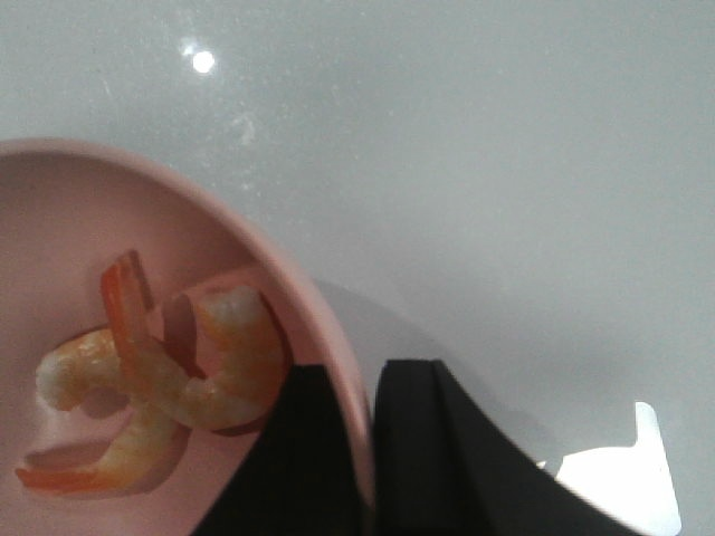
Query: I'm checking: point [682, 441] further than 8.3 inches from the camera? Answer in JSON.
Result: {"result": false}
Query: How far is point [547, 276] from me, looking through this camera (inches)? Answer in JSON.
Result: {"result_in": 6.0}
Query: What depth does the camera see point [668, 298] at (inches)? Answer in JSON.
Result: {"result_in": 5.8}
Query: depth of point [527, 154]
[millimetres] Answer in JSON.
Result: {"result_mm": 156}
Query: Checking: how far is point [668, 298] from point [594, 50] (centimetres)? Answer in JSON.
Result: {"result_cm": 7.1}
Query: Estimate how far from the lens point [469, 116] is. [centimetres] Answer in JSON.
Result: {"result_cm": 15.9}
